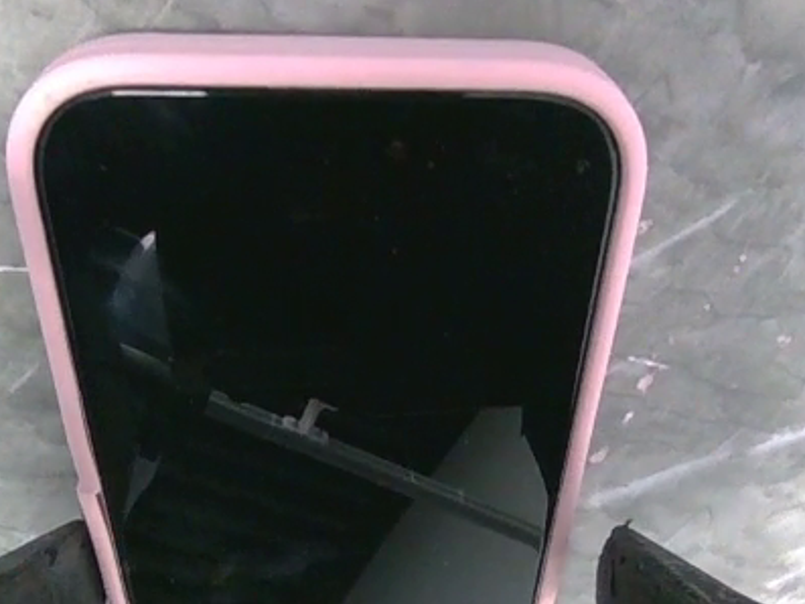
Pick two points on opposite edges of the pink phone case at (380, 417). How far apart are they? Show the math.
True size ~ 7.8 cm
Edges: (63, 417), (595, 417)
Size in the image = 595 - 63 = 532 px
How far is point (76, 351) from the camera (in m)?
0.12
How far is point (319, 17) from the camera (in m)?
0.10
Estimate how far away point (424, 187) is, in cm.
10.9
